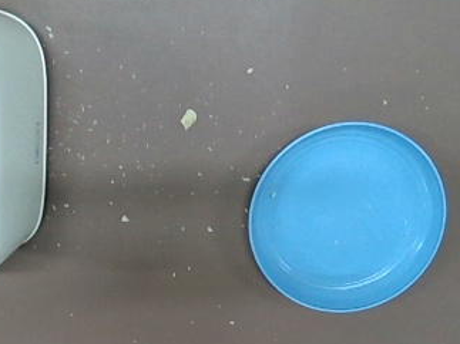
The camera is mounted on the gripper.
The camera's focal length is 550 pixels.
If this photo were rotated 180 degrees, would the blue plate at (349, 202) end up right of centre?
No
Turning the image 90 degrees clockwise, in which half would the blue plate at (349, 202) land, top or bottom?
Bottom
